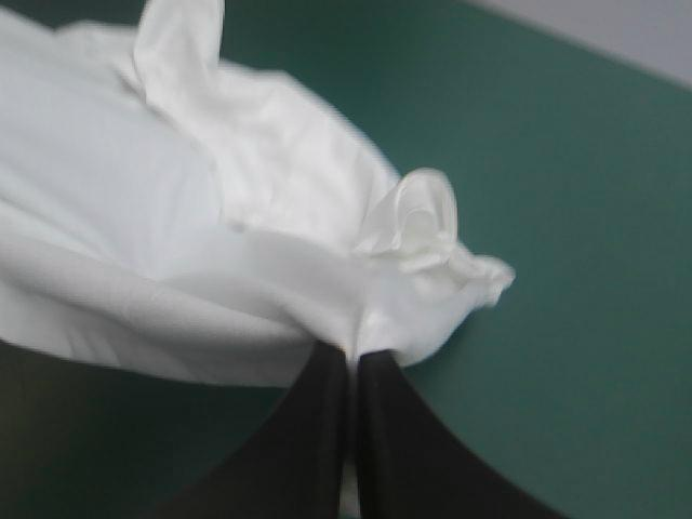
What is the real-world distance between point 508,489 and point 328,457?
0.077 feet

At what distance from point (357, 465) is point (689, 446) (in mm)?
434

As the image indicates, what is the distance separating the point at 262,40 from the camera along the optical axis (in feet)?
1.970

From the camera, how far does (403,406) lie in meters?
0.088

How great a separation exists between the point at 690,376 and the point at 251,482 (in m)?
0.494

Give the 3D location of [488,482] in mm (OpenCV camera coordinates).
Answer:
(18, 31, 67)

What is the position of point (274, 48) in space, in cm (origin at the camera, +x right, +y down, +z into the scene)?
(-7.9, -20.7, 59.6)

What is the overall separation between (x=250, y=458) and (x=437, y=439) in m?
0.027

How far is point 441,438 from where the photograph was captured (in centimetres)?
7.9

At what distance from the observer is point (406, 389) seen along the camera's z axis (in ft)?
0.307

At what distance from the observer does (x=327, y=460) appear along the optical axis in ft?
0.238

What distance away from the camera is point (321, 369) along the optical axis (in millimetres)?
100

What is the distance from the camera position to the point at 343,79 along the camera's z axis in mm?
582

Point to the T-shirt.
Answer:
(216, 216)

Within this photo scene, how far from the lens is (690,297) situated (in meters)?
0.485
